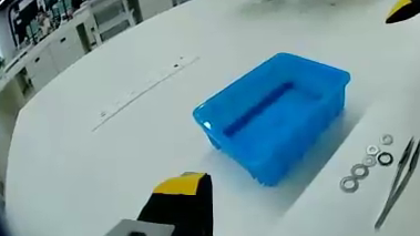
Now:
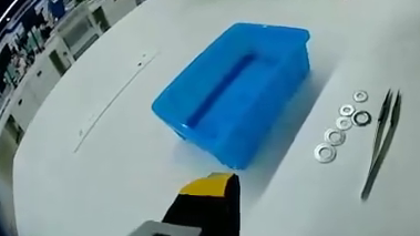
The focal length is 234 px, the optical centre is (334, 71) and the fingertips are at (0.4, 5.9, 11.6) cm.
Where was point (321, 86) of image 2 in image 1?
[353, 125]
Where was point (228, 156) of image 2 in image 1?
[261, 173]
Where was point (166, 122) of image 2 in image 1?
[204, 130]
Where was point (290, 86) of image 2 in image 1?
[326, 122]
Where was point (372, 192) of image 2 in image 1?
[385, 223]
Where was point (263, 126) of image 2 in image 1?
[297, 152]
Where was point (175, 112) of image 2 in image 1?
[214, 122]
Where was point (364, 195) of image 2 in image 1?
[377, 225]
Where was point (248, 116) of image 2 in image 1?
[289, 142]
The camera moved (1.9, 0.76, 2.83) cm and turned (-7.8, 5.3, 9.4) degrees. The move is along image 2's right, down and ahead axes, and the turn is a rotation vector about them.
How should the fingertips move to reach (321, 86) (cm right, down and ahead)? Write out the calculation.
In image 1: (353, 125)
Lens distortion: small
With the camera's turn undone = (353, 125) rotated by (7.8, -5.3, -9.4) degrees = (337, 90)
Disparity in x = 337 − 321 = 16 px
Pixels from centre = 337 − 334 = 3 px
Depth = (focal length × move right − pixels from centre × move ahead) ÷ disparity = (234 × 1.9 − 3 × 2.83) ÷ 16 = (444.6 − 8.49) ÷ 16 = 436.11 ÷ 16 = 27.3 cm
Right of the camera = (x − centre x) × depth ÷ focal length = (321 − 334) × 27.3 ÷ 234 = -1.5 cm
Down from the camera = (y − centre y) × depth ÷ focal length = (86 − 71) × 27.3 ÷ 234 = 1.8 cm
From the fingertips = (right, down, depth) − fingertips = (-1.5, 1.8, 27.3) − (0.4, 5.9, 11.6) = (-1.9, -4.1, 15.7) cm
If I closed now, would that point be between the fingertips? no
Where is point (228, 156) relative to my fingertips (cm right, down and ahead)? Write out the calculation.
In image 1: (261, 173)
Lens distortion: too large to triangulate
Depth ≈ 17.2 cm
Right of the camera ≈ -8.8 cm
Down from the camera ≈ 7.1 cm
From the fingertips = (right, down, depth) − fingertips = (-8.8, 7.1, 17.2) − (0.4, 5.9, 11.6) = (-9.2, 1.2, 5.6) cm
If I closed now, would that point be between the fingertips? no
